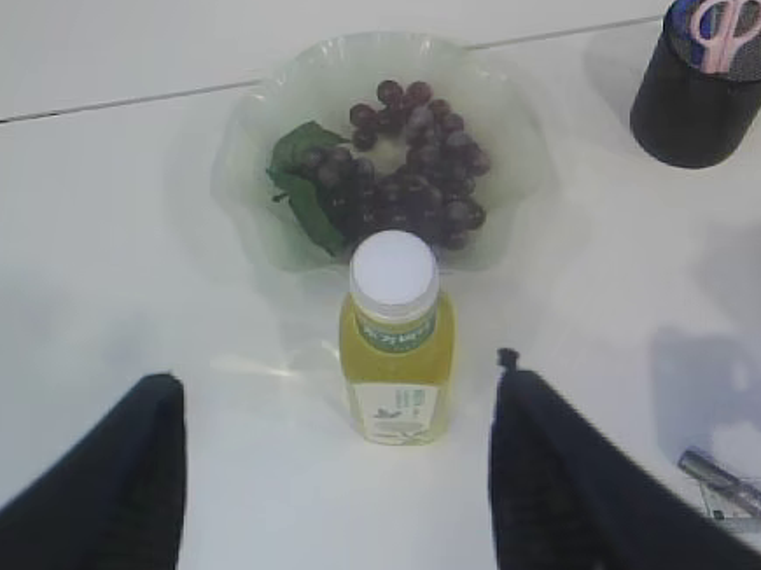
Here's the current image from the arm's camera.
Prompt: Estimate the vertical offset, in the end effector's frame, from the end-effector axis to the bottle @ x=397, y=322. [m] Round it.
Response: down: 0.12

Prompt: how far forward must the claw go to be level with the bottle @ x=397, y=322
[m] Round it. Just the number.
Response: 0.25

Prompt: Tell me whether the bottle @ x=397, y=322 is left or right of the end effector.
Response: right

